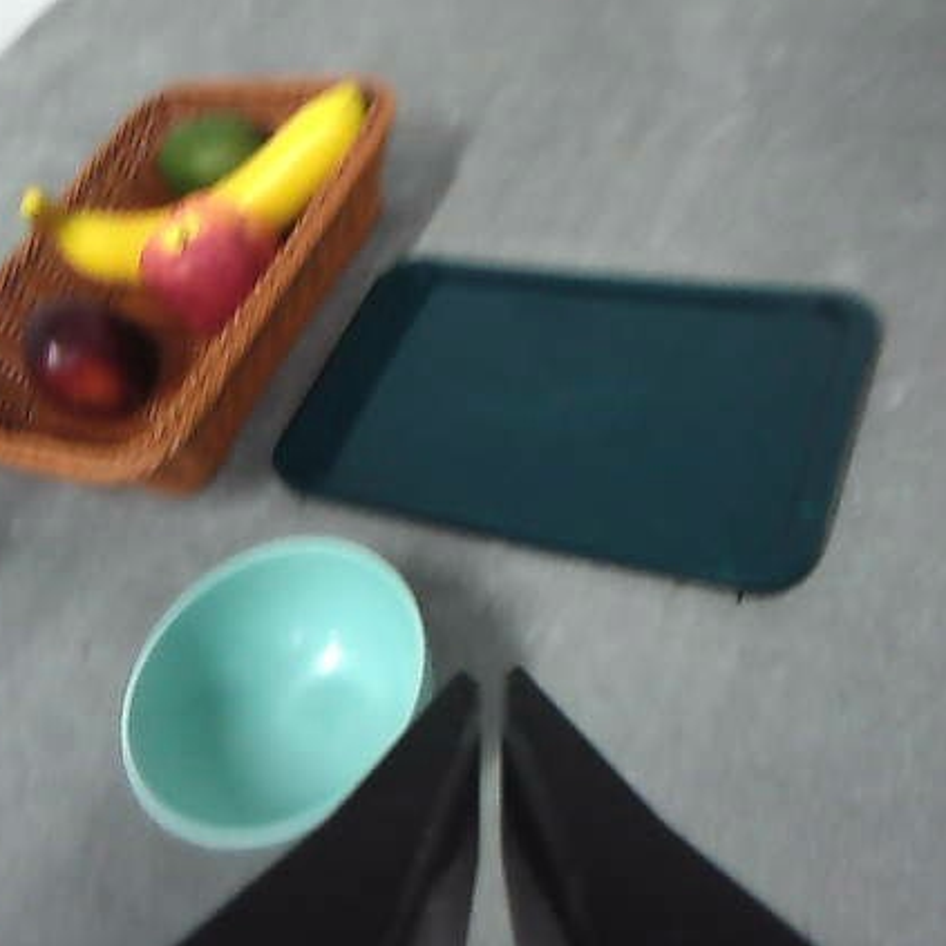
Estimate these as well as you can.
side shift to align with the dark flat tray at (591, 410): 0.050 m to the right
the dark flat tray forward distance from tips along the tool axis: 0.347 m
